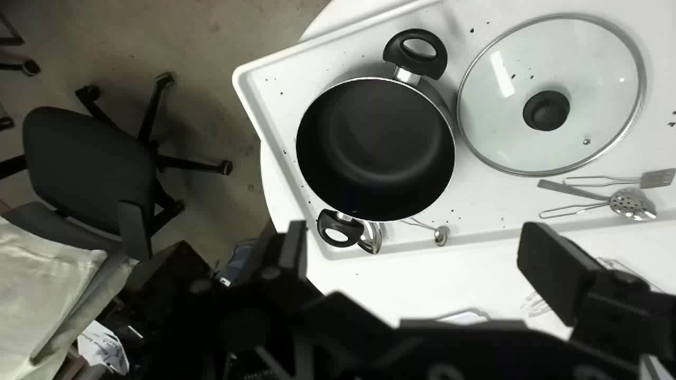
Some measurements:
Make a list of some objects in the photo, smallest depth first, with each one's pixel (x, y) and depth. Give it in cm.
- glass pot lid: [551, 95]; 53.9 cm
- metal spatula: [644, 181]; 61.5 cm
- metal slotted spoon: [631, 203]; 62.9 cm
- black cooking pot: [374, 148]; 69.3 cm
- white plastic tray: [480, 203]; 71.6 cm
- metal ladle: [441, 233]; 76.2 cm
- beige cloth: [42, 280]; 117.4 cm
- black office chair: [105, 191]; 135.8 cm

